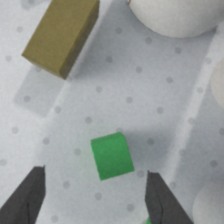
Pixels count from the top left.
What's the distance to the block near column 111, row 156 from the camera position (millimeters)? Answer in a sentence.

The distance between the lens and the block near column 111, row 156 is 112 mm.

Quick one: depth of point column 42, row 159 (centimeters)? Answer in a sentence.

The depth of point column 42, row 159 is 12.7 cm.

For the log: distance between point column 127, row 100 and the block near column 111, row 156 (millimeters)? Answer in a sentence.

From point column 127, row 100 to the block near column 111, row 156 it is 40 mm.

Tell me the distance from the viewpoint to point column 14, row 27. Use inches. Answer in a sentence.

The range from the camera to point column 14, row 27 is 4.8 in.

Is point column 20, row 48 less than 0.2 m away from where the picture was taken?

yes

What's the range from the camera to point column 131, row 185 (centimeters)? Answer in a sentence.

In camera coordinates, point column 131, row 185 has a depth of 13.4 cm.

